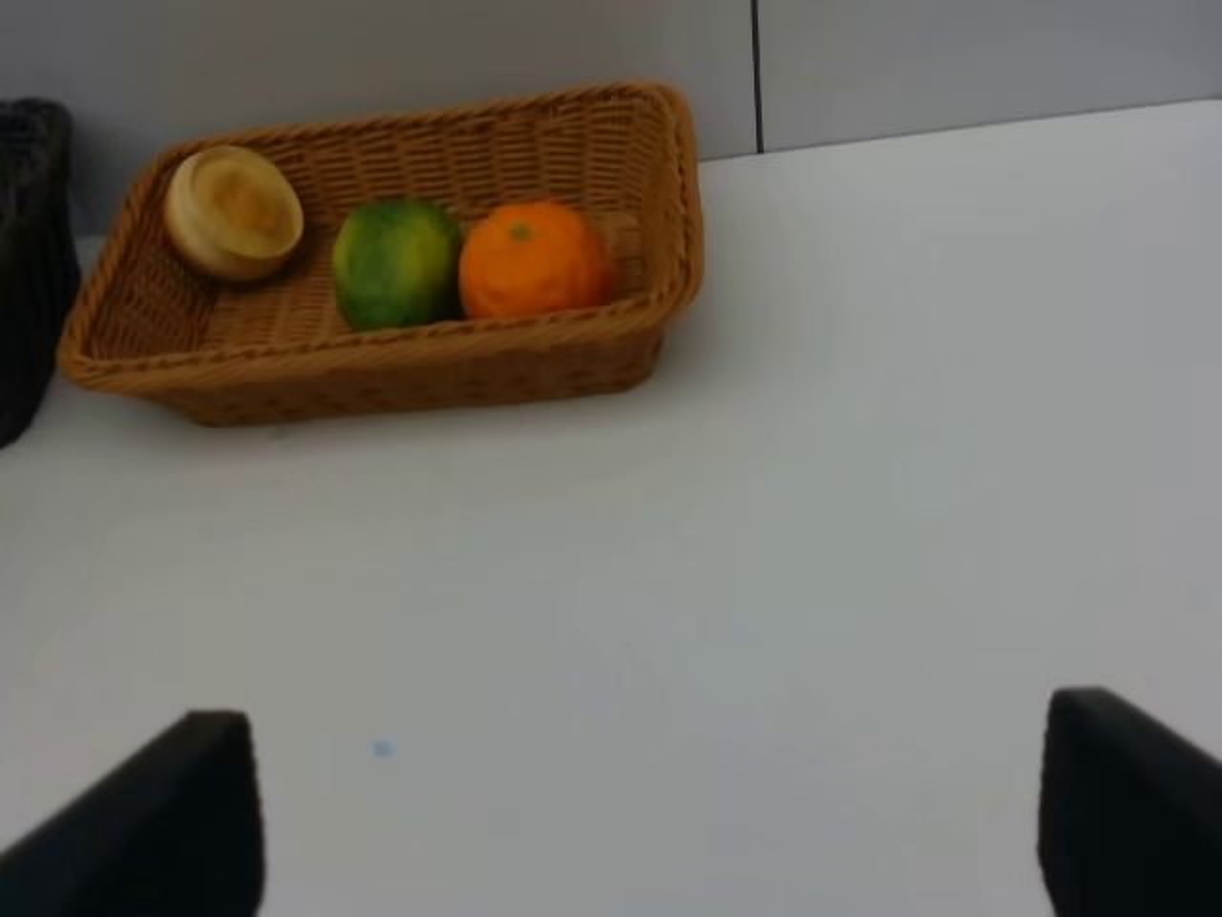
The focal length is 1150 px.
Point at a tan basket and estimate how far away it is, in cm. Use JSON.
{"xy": [382, 373], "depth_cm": 52.7}
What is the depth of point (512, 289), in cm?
52.3
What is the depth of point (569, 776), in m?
0.422
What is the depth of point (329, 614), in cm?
48.8
